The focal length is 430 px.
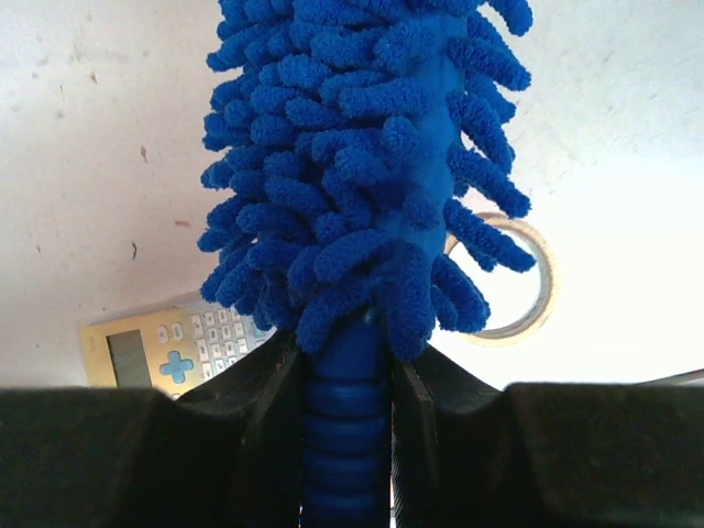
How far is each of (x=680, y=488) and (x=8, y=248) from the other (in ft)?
1.216

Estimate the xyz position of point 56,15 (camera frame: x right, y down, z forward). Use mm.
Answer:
(-205, -172, 297)

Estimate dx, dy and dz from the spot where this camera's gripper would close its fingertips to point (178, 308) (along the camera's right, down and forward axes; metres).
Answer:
(-0.114, 0.012, 0.137)

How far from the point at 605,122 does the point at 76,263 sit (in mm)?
393

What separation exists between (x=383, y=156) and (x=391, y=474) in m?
0.081

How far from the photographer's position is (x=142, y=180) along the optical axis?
0.299 meters

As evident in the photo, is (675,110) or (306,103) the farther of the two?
(675,110)

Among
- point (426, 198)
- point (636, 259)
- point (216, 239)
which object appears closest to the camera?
point (426, 198)

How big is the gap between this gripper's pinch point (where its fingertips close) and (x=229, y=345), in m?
0.161

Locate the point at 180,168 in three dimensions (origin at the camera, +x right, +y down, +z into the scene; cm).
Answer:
(-12.0, -6.6, 30.1)

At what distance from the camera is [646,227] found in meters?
0.318

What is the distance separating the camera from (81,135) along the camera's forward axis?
0.297 meters

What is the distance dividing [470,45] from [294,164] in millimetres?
53

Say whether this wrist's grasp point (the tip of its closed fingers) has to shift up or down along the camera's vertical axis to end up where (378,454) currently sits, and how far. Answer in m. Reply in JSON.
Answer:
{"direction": "down", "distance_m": 0.030}

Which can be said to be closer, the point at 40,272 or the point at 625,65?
the point at 40,272

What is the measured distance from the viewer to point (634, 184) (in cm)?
31.8

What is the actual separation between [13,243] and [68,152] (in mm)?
73

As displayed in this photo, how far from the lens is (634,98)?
0.319 meters

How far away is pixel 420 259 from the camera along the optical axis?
103 millimetres

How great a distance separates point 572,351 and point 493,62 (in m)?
0.268

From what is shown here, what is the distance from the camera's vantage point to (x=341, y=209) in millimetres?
105

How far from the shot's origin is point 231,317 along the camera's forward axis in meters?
0.286

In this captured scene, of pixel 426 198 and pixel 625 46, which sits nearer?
pixel 426 198

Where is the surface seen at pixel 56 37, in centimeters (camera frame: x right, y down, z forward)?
(-20.5, -15.7, 29.7)

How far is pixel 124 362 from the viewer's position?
28.4 centimetres

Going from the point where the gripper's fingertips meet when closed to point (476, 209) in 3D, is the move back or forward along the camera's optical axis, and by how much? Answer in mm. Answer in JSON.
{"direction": "forward", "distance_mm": 162}

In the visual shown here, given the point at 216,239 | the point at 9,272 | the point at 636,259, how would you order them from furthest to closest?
1. the point at 636,259
2. the point at 9,272
3. the point at 216,239
